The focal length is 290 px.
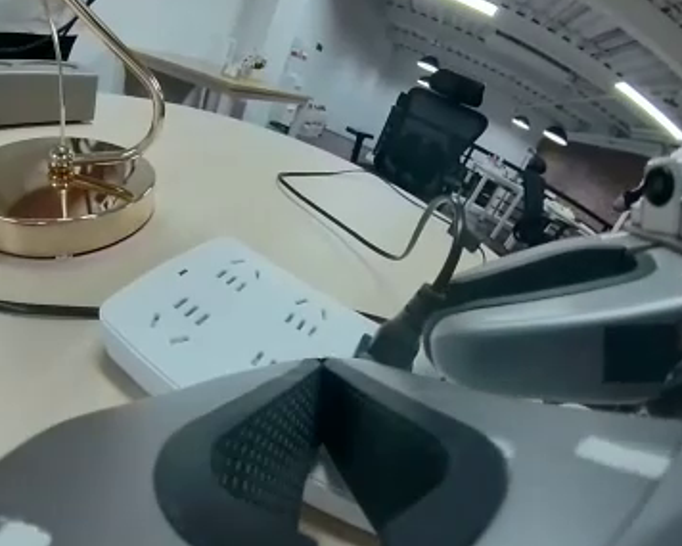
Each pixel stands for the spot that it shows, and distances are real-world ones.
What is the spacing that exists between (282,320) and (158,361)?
56 mm

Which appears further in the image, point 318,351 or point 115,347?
point 318,351

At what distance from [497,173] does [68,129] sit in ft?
11.25

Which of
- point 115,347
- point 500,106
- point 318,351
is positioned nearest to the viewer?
point 115,347

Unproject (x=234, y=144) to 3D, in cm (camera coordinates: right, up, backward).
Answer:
(-16.4, 19.4, -39.8)

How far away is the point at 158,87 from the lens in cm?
14.8

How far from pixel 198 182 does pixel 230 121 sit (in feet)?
1.05

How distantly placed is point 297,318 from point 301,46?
3.47 meters

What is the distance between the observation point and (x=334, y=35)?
294.7 cm

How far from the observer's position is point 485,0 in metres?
1.95

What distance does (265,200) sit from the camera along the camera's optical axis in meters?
0.29

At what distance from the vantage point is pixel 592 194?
375.8 cm

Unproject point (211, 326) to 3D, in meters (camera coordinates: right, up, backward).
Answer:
(-0.053, -0.024, -0.116)

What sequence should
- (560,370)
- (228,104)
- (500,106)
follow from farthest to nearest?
(500,106) > (228,104) > (560,370)

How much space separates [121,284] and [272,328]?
9.4 cm

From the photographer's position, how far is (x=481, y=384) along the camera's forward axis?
97mm

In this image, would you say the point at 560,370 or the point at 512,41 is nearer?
the point at 560,370

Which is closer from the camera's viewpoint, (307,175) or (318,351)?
(318,351)

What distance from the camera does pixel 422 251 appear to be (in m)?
0.34

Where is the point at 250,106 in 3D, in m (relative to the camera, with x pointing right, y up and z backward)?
(-0.812, 1.472, -2.234)

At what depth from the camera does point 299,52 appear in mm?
2498

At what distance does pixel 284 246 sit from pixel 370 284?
0.08 metres

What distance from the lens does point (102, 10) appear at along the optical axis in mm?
847
